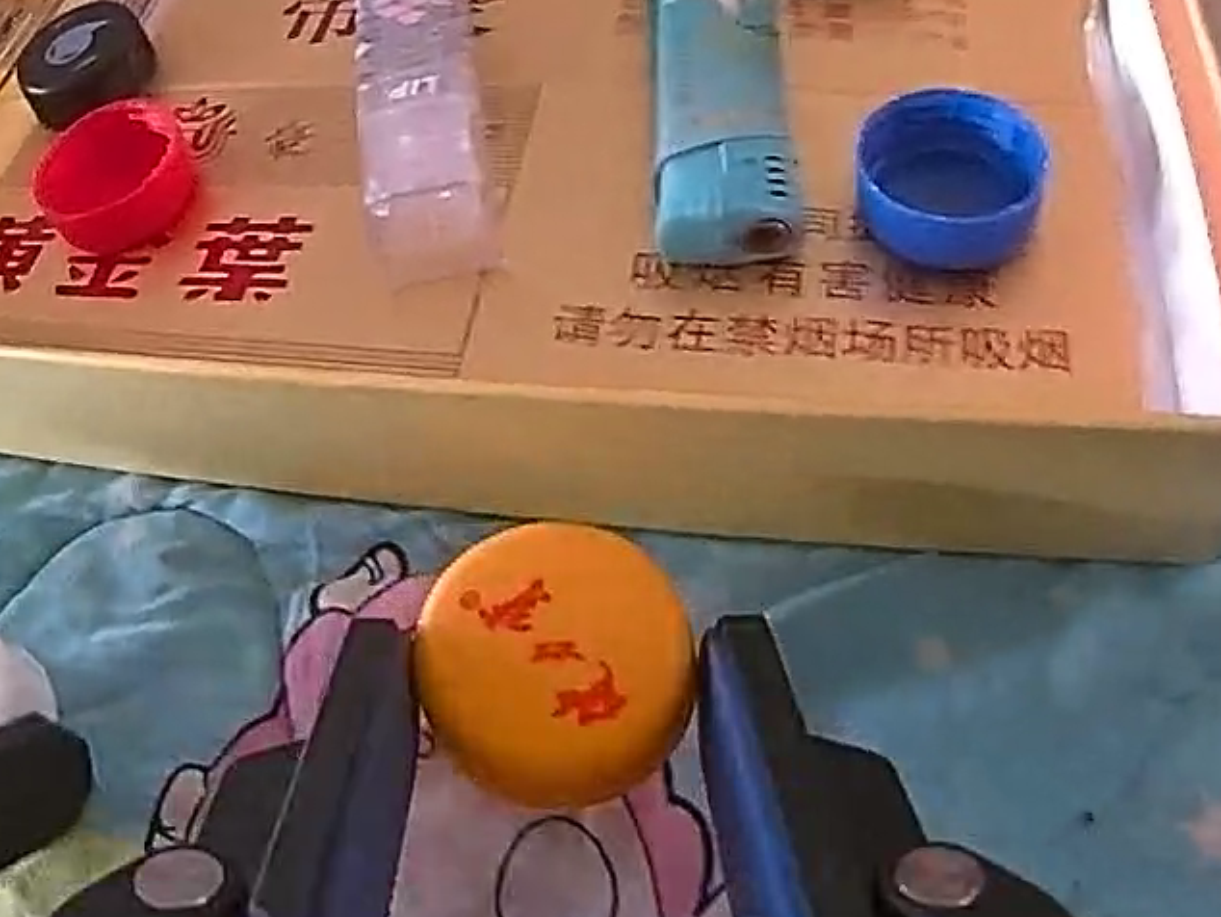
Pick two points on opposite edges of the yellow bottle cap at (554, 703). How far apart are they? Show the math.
Real size ≈ 3.0 cm
Edge pixels: (554, 523), (554, 808)
Apparent size = 808 − 523 = 285 px
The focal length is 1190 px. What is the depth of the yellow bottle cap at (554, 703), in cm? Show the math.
Distance = focal length × real size / apparent size = 1190 × 3.0 / 285 = 12.5 cm
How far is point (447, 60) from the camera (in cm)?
19.5
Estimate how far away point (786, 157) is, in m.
0.185
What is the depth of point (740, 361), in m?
0.174
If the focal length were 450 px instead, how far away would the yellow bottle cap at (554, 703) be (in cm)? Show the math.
Distance = focal length × real size / apparent size = 450 × 3.0 / 285 = 4.7 cm
